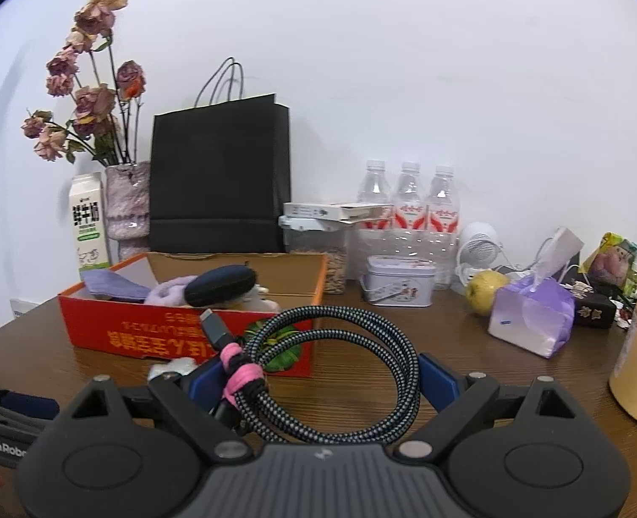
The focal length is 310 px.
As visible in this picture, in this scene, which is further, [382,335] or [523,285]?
[523,285]

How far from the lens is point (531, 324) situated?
1.034 feet

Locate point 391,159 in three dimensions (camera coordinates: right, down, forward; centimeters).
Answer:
(13.2, -18.5, 54.9)

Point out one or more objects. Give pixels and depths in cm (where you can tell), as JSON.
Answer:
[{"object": "tin", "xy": [398, 280], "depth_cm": 46.0}, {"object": "black paper bag", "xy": [220, 181], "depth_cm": 48.6}, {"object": "coiled black-and-grey braided cable", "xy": [345, 316]}, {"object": "purple tissue pack", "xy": [533, 316], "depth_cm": 31.4}, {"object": "apple", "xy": [487, 291], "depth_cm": 39.8}, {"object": "milk carton", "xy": [87, 227], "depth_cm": 49.7}]

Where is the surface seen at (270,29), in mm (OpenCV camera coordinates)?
(-100, -470, 511)

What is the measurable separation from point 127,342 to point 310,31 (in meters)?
0.61

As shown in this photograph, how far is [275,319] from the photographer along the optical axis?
14.7 centimetres

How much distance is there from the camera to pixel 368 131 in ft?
1.78

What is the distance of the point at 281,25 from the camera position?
1.660ft

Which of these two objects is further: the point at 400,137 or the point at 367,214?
the point at 400,137

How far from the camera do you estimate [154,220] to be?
521 mm

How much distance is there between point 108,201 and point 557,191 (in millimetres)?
903

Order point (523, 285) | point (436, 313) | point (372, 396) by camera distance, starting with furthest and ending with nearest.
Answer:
point (436, 313), point (523, 285), point (372, 396)

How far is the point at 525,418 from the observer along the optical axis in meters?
0.06

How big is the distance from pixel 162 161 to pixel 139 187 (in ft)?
0.24

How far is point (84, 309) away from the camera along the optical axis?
0.941 feet

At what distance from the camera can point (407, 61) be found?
49.5cm

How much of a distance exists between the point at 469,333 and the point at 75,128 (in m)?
0.72
